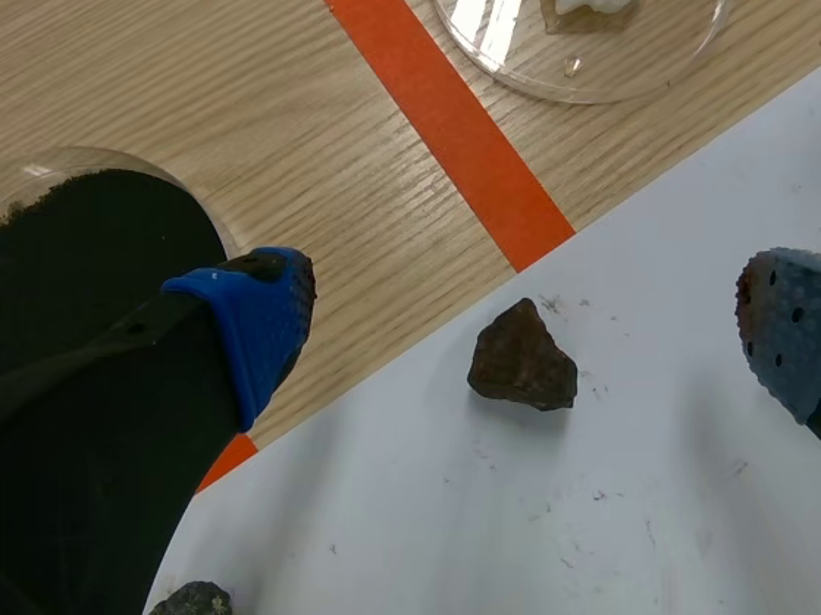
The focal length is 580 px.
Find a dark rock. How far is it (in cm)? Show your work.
Pixel: (523, 358)
Edge pixels: (478, 341), (574, 364)
Apparent span = √((574 − 478)² + (364 − 341)²) = 99 px
Physical span ≈ 2.4 cm
Depth = focal length × physical span ÷ apparent span = 580 × 2.4 ÷ 99 = 14.1 cm
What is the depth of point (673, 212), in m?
0.160
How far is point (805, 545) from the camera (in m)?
0.144
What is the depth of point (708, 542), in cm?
14.4
